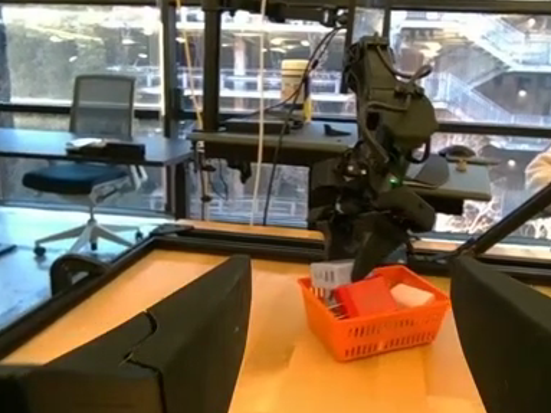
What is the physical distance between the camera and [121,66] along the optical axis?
11.670 feet

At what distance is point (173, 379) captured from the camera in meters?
0.07

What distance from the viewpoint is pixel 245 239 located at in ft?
2.79

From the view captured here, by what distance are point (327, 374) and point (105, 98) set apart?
3051 millimetres

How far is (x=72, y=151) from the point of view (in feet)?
6.91

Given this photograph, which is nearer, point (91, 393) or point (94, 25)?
point (91, 393)

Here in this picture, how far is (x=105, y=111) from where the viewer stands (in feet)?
10.26

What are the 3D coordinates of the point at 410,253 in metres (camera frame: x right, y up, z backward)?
(0.226, -0.079, -0.764)

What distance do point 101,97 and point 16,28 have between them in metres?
1.09

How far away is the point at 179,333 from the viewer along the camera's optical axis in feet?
0.23

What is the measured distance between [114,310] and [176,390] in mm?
587

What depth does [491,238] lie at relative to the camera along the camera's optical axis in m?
0.71

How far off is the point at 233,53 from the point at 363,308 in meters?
3.12

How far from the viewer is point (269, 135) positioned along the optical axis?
124.0cm

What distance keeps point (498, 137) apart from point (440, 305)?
3.11 meters

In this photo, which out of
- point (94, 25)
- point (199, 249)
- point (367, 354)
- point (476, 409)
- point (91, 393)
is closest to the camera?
point (91, 393)

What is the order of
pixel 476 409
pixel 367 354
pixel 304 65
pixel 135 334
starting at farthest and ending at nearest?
1. pixel 304 65
2. pixel 367 354
3. pixel 476 409
4. pixel 135 334

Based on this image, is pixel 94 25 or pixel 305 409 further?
pixel 94 25

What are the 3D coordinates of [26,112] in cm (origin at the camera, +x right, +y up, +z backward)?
(-191.8, 72.5, -369.5)

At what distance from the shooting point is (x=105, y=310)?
610mm

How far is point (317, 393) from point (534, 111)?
3363mm

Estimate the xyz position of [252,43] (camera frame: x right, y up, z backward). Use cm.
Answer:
(-16.1, 116.3, -331.7)

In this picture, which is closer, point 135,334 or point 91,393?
point 91,393
